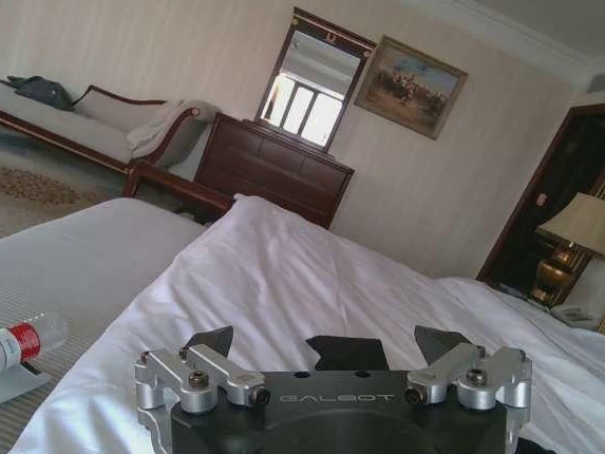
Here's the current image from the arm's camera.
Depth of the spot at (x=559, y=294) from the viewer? Close to 260.8 centimeters.
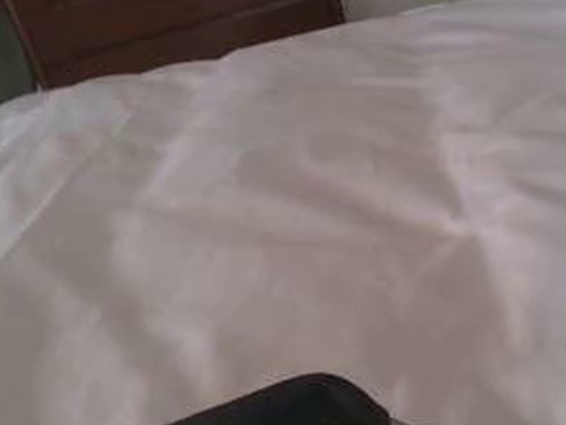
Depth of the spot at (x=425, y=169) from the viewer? Close to 58.0 centimeters.
